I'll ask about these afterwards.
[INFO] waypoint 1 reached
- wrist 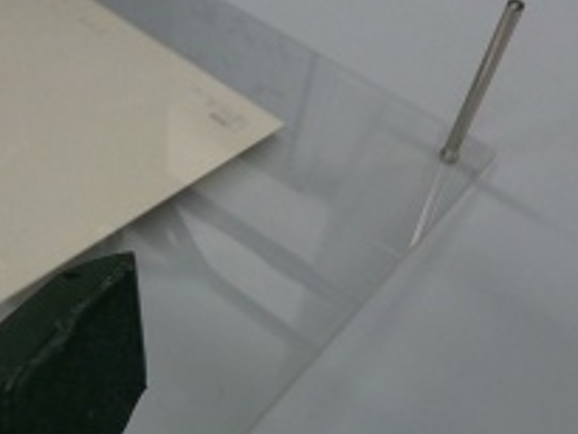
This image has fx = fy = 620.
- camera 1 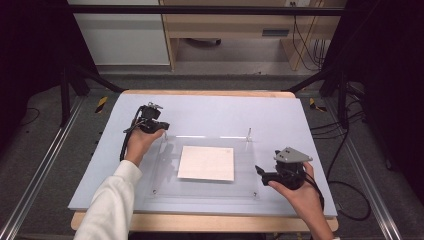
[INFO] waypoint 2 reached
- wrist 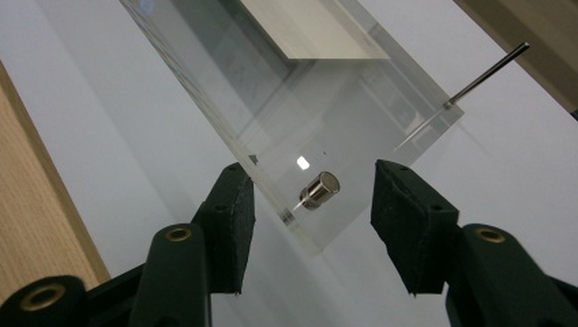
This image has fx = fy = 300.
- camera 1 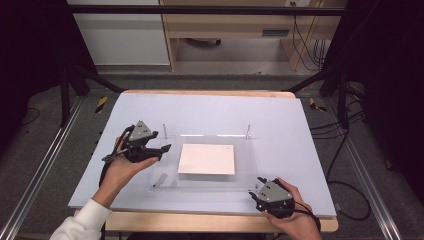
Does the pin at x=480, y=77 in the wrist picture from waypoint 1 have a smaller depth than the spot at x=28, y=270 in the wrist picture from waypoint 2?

no

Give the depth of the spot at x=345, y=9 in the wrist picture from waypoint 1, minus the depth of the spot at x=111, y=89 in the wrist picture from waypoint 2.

15.3 cm

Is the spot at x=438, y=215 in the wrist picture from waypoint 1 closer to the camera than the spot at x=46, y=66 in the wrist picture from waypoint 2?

no

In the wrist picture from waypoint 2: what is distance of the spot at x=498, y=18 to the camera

116.7 cm

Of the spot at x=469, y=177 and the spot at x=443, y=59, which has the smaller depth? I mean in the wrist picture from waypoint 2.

the spot at x=469, y=177

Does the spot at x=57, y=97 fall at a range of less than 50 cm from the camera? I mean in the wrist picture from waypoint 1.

yes

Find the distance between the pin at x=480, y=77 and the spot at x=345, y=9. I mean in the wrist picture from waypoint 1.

10.8 cm

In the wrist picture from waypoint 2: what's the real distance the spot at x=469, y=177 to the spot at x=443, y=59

14.8 cm

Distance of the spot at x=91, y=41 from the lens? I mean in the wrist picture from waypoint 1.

28.0 cm

